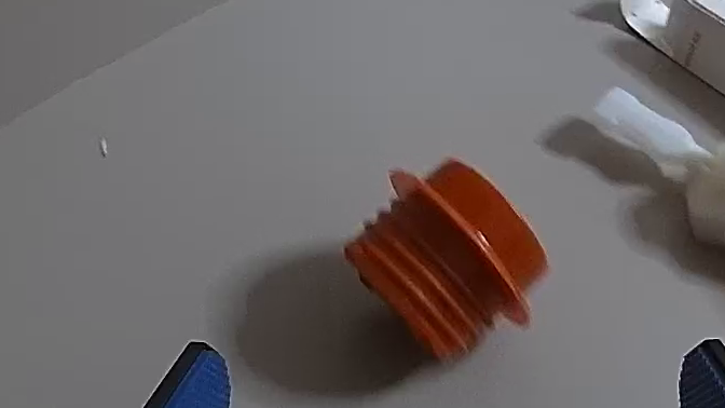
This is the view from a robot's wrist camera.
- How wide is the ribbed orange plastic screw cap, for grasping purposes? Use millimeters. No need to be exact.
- 32 millimetres
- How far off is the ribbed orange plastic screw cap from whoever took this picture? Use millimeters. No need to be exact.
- 130 millimetres
